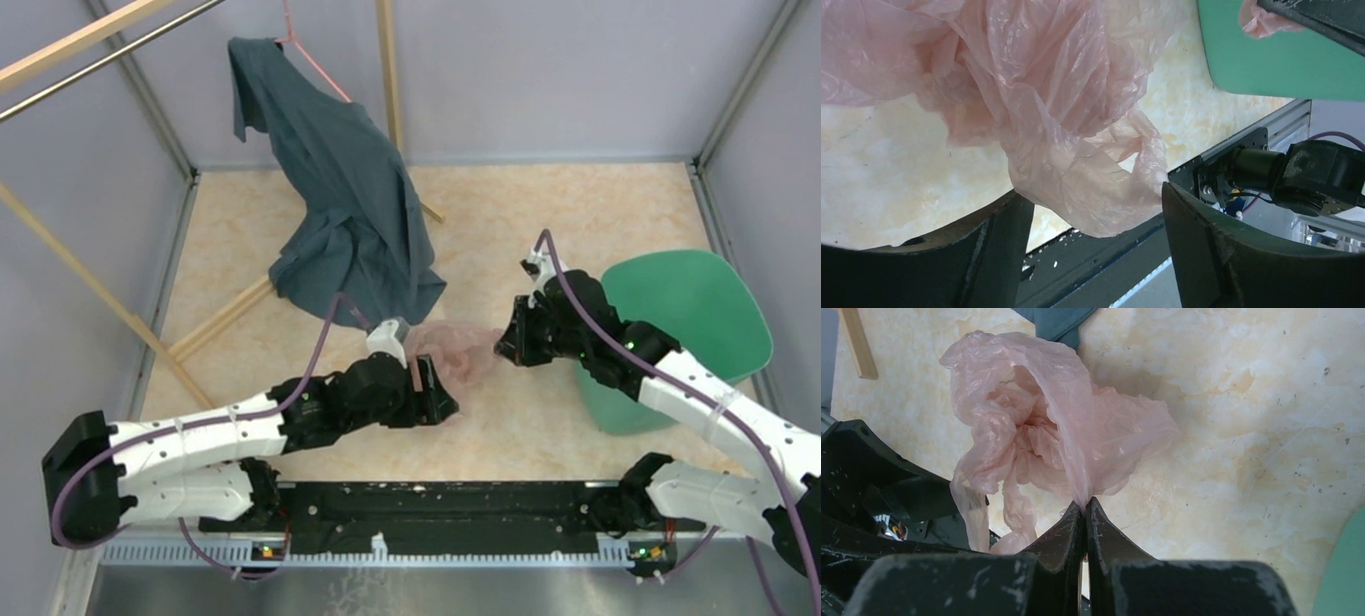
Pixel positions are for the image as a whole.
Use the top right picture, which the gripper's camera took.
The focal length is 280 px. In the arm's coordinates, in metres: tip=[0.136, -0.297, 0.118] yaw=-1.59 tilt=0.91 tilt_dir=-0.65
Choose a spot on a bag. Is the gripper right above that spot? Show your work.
Bag: at (1039, 109)
Spot straight below the gripper: (1097, 190)
Gap right in the image: about -0.036 m
Gap up in the image: about 0.043 m
Image right, in the arm's axes = (cos(yaw), sin(yaw)) = (cos(-1.59), sin(-1.59)) = (-0.019, -1.000)
Image up, in the arm's axes = (-sin(yaw), cos(yaw)) = (1.000, -0.019)
Move = gap right * image right + gap up * image up = -0.036 * (-0.019, -1.000) + 0.043 * (1.000, -0.019) = (0.044, 0.035) m
Target = tip + move = (0.136, -0.297) + (0.044, 0.035) = (0.180, -0.262) m
Length of the move = sqrt(0.044^2 + 0.035^2) = 0.056 m
Lined up (within 0.02 m)? 0.056 >= 0.02, so no
